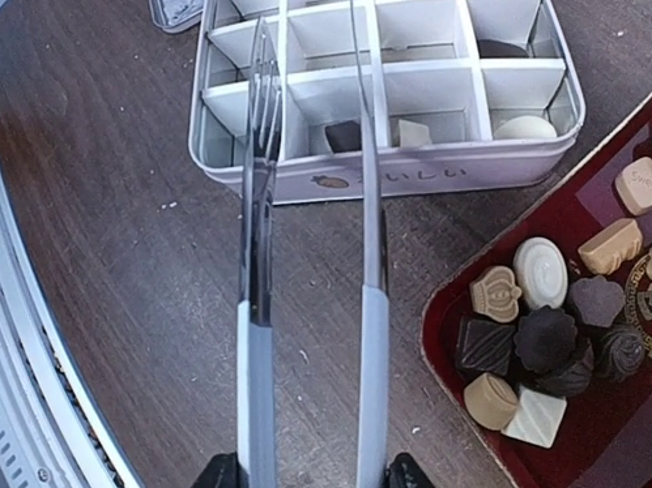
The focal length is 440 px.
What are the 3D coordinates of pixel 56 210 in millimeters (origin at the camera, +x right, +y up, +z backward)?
(-205, 25, -296)

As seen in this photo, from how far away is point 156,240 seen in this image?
0.867 feet

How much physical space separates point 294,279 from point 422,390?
0.088 meters

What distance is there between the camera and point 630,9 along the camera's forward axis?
0.219 metres

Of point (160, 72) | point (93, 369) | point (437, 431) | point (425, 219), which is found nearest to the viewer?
point (437, 431)

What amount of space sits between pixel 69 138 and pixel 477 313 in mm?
321

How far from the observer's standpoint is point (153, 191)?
0.898ft

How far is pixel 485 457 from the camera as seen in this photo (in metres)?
0.191

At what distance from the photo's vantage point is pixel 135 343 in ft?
0.827

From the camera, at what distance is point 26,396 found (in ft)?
0.871

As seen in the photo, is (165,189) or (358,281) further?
(165,189)

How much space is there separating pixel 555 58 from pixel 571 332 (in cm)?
12.8

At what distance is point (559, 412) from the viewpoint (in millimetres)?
172

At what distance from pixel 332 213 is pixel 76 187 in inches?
7.88

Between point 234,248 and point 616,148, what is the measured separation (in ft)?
0.722

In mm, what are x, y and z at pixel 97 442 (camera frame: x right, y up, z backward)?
(-149, -132, -245)

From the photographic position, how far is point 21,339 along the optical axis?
0.277 m

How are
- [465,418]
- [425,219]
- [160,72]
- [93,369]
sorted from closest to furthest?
[465,418] < [425,219] < [93,369] < [160,72]

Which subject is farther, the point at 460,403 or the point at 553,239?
the point at 553,239

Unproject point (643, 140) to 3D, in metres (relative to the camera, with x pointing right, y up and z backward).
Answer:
(0.178, 0.057, -0.200)

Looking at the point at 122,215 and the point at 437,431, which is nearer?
the point at 437,431

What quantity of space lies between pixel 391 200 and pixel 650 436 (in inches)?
7.43

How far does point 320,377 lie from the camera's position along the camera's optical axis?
22.1 cm
